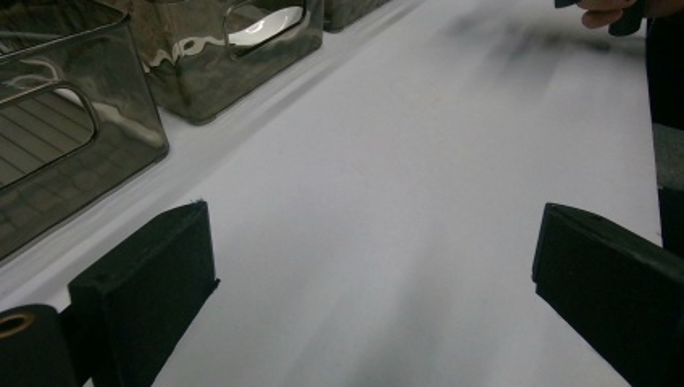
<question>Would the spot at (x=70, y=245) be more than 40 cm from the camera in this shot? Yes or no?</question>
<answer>no</answer>
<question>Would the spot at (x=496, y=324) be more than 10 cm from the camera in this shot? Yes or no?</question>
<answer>yes</answer>
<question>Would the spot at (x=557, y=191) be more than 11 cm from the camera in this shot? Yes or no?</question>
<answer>yes</answer>
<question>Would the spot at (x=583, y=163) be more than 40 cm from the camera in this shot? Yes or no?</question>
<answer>no</answer>
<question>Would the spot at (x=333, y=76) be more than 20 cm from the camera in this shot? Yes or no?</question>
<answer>yes</answer>
